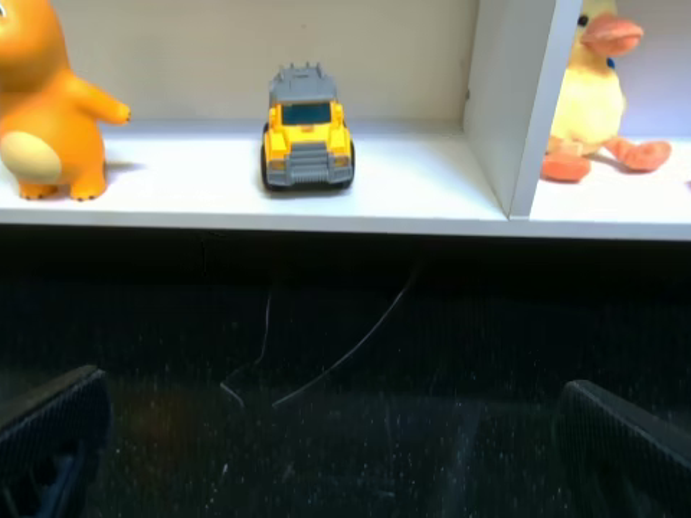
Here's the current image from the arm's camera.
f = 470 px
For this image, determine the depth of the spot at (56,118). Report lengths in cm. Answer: Approximately 28.0 centimeters.
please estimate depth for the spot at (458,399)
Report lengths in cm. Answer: Estimated at 29.0 centimeters.
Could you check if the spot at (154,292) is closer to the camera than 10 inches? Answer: no
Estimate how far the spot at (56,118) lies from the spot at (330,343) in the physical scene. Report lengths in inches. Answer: 9.1 inches or so.
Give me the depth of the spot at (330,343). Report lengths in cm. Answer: About 32.8 centimeters.
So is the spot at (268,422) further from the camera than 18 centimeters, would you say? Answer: yes
